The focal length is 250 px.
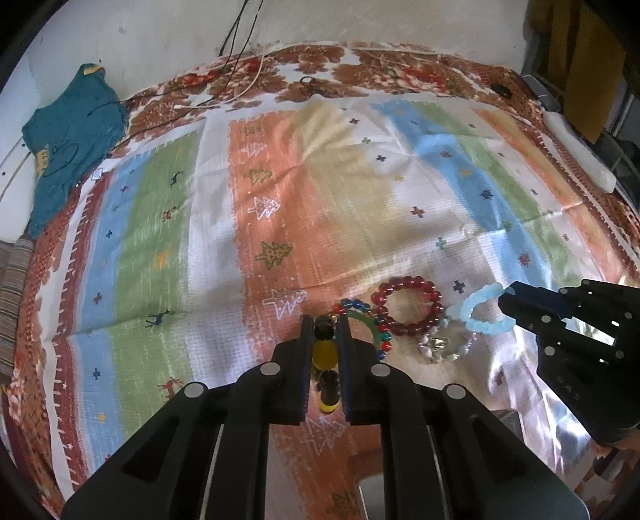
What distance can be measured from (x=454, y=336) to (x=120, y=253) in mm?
447

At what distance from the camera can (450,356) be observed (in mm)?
217

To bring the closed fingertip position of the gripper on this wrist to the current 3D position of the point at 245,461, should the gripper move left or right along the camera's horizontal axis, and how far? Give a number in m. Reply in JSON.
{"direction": "left", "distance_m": 0.018}

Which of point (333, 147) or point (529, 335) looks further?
point (333, 147)

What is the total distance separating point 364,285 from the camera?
252 millimetres

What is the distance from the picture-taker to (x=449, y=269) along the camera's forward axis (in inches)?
10.34

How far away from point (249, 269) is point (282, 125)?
299 mm

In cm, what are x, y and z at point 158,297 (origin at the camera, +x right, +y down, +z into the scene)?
(-19.3, 3.9, 23.7)

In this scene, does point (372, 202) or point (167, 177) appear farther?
point (167, 177)

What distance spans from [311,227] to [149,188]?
11.93 inches

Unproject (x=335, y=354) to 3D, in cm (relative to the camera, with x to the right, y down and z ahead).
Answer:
(0.5, 4.3, 11.3)

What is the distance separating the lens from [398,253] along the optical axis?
0.878 feet

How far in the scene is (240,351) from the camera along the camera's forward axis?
0.701ft

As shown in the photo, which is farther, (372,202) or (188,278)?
(372,202)

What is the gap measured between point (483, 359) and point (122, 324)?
416mm

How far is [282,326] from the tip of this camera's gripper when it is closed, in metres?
0.110

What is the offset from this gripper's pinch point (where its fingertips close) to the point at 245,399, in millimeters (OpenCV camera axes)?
(-23, 5, -69)

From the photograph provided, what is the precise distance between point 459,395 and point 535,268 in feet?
1.115

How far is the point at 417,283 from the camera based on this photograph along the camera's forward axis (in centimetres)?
25.5

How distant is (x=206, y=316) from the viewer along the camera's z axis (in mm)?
222

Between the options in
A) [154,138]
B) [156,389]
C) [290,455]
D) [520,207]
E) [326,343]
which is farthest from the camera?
[154,138]

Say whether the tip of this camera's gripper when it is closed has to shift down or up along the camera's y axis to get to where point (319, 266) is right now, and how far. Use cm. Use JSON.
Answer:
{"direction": "up", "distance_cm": 3.2}

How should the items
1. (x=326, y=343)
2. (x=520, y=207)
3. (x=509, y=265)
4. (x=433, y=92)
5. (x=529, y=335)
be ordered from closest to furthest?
(x=326, y=343), (x=529, y=335), (x=509, y=265), (x=520, y=207), (x=433, y=92)

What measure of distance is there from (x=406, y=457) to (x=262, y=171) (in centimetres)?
36.6

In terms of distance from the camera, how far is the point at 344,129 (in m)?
0.392

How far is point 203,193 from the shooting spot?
1.037ft

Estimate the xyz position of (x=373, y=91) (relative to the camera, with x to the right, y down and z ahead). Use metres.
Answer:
(0.127, -0.445, 0.510)
